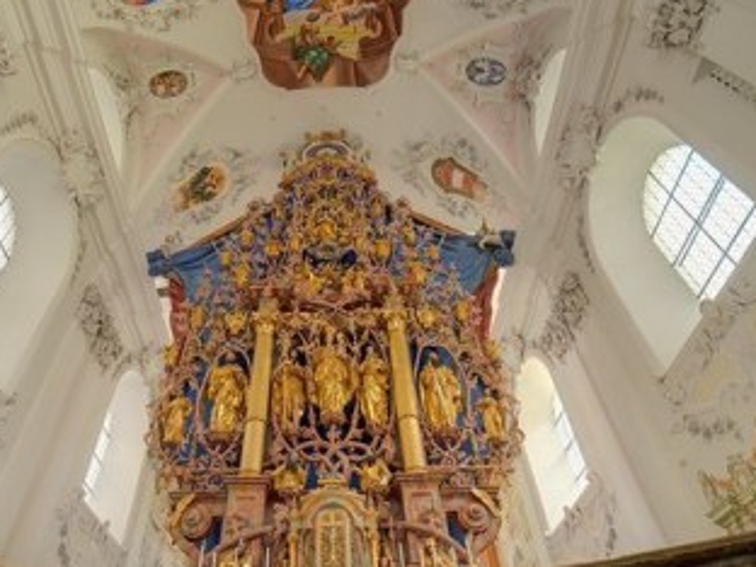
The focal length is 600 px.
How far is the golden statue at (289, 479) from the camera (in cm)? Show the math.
Endpoints: (288, 463), (288, 498)
Real span ≈ 31.9 cm
Apparent span = 498 - 463 = 35 px
Depth = focal length * real span / apparent span = 600 * 31.9 / 35 = 546.9 cm
